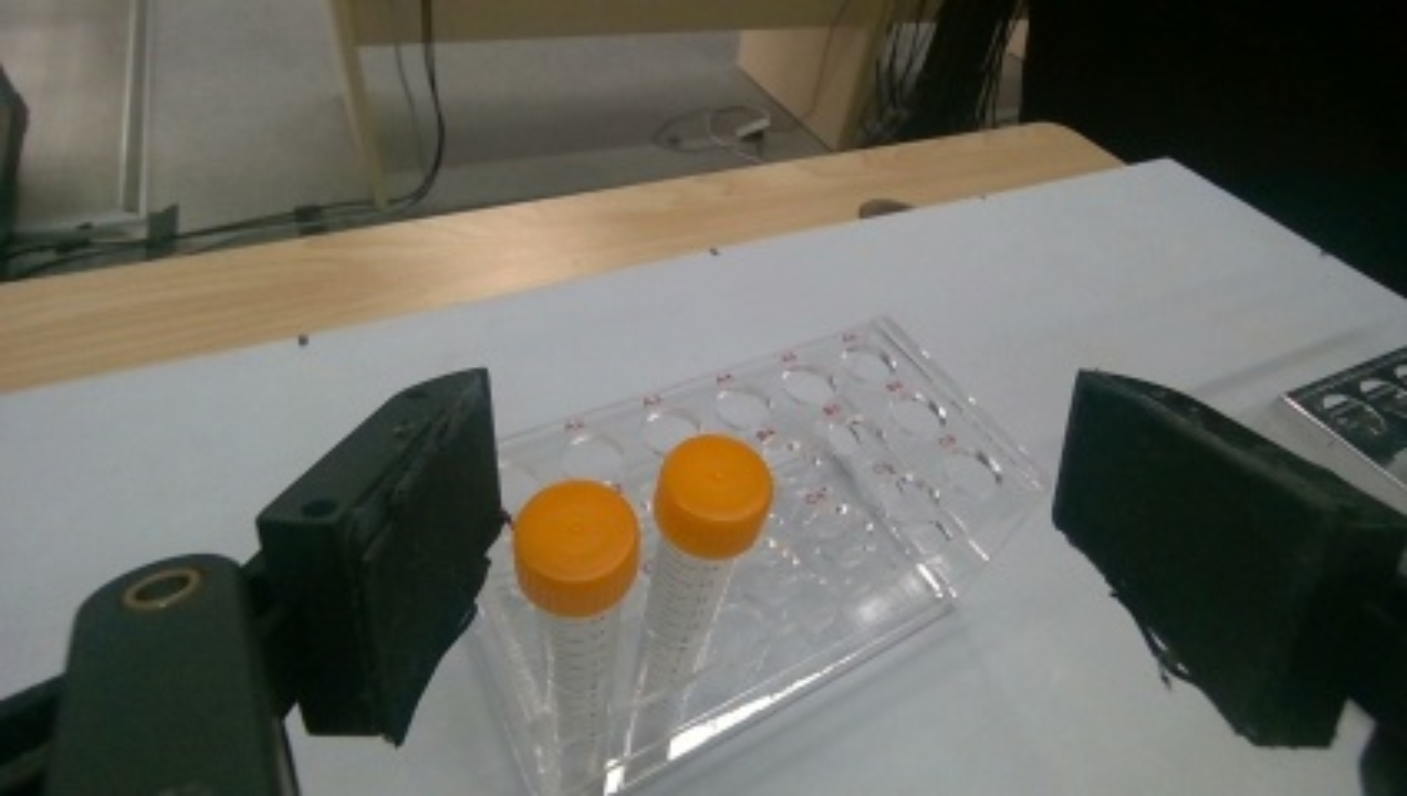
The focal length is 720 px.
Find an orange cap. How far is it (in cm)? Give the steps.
Position in the image: (572, 525)
Opposite edges: (577, 482), (577, 615)
Size in the image = 615 - 482 = 133 px
Actual size ≈ 2.2 cm
Depth = focal length · actual size / size in the image = 720 · 2.2 / 133 = 11.9 cm
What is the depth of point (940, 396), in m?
0.23
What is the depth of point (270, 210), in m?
1.49
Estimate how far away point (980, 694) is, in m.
0.24
